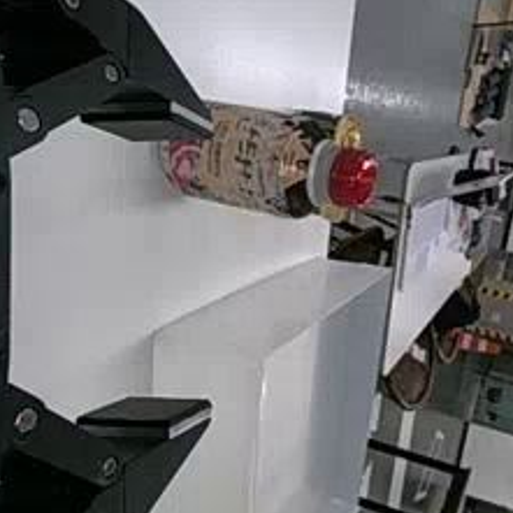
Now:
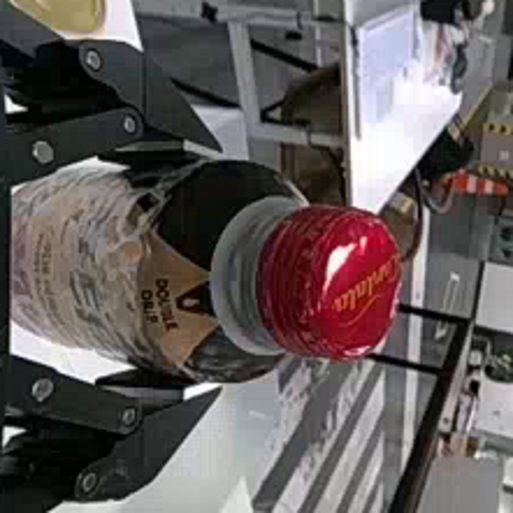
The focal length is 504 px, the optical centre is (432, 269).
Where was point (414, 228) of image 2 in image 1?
[425, 375]
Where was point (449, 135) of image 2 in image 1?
[458, 294]
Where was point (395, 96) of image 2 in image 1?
[428, 259]
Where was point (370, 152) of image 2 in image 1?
[406, 302]
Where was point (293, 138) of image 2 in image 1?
hidden
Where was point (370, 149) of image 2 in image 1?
[406, 300]
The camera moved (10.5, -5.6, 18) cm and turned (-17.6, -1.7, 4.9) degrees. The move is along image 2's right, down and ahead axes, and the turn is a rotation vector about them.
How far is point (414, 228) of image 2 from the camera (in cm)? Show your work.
In image 1: (425, 375)
Lens distortion: small
With the camera's turn undone = (425, 375) rotated by (17.6, 1.7, -4.9) degrees = (442, 218)
Disparity in x = 442 - 414 = 28 px
Pixels from centre = 442 - 432 = 10 px
Depth = (focal length * move right - pixels from centre * move ahead) / disparity = (504 * 10.5 - 10 * 18) / 28 = (5292 - 180) / 28 = 5112 / 28 = 182.6 cm
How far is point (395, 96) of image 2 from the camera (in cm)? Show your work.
In image 1: (428, 259)
Lens distortion: small
With the camera's turn undone = (428, 259) rotated by (17.6, 1.7, -4.9) degrees = (435, 98)
Disparity in x = 435 - 395 = 40 px
Pixels from centre = 435 - 432 = 3 px
Depth = (focal length * move right - pixels from centre * move ahead) / disparity = (504 * 10.5 - 3 * 18) / 40 = (5292 - 54) / 40 = 5238 / 40 = 130.9 cm
